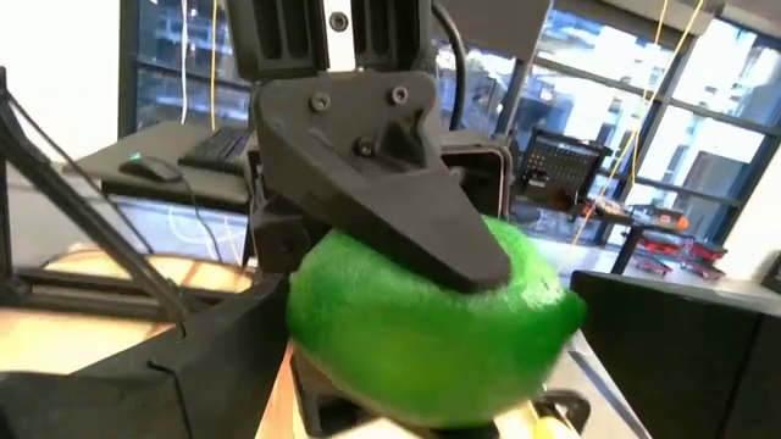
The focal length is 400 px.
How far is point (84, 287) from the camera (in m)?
0.541
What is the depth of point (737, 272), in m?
4.195
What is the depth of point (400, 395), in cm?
8.6
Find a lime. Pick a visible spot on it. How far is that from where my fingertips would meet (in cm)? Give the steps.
Where the fingertips would meet: pixel (436, 286), depth ≈ 10.9 cm
Lime: pixel (426, 318), depth ≈ 8.3 cm
Ahead = object depth - fingertip depth = 8.3 - 10.9 = -2.6 cm
Right of the fingertips ≈ -0.5 cm
Down from the fingertips ≈ 0.2 cm
Total distance = √(ahead² + right² + down²) = √((-2.6)² + (-0.5)² + 0.2²) = 2.7 cm
